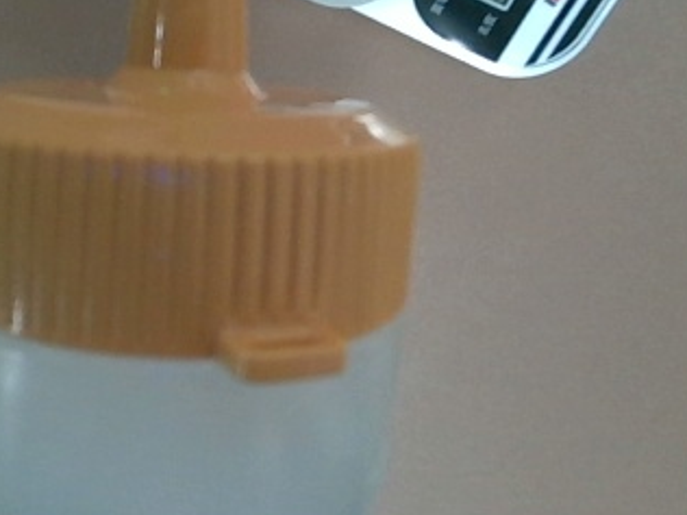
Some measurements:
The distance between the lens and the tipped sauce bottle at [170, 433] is 72 mm.
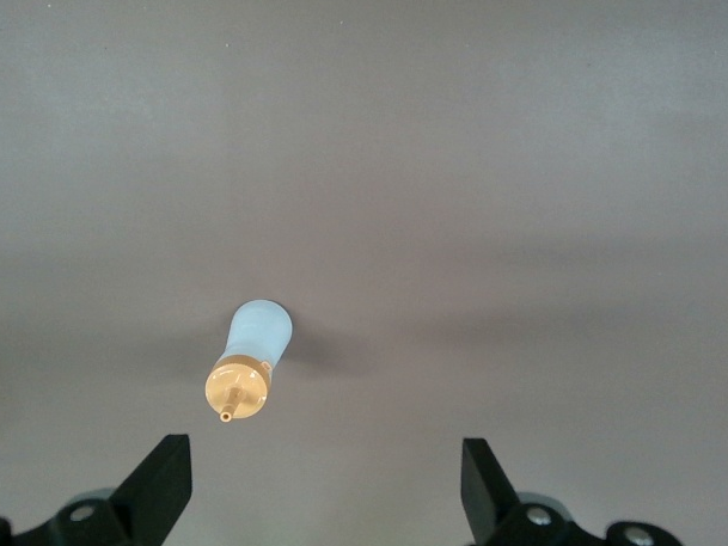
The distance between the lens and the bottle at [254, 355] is 412 mm.
